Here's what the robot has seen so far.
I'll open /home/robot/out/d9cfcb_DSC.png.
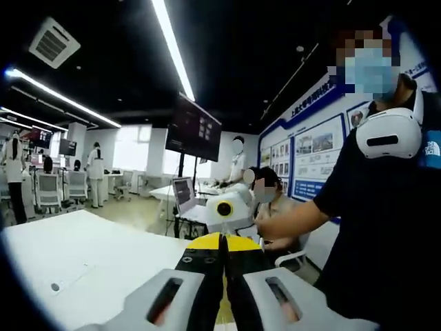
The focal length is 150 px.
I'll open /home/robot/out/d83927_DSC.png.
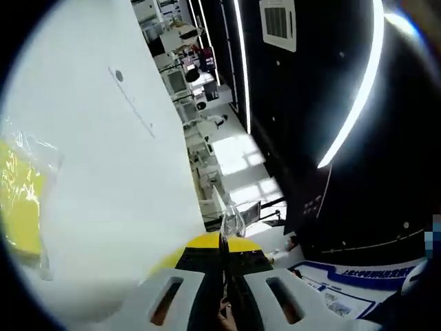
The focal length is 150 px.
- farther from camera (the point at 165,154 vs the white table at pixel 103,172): the point at 165,154
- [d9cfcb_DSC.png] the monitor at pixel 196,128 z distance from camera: 0.93 metres
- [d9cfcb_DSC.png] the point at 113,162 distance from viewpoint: 4.36 metres
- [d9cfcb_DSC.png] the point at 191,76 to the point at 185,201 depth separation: 1.34 metres
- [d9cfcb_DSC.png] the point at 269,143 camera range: 3.71 metres
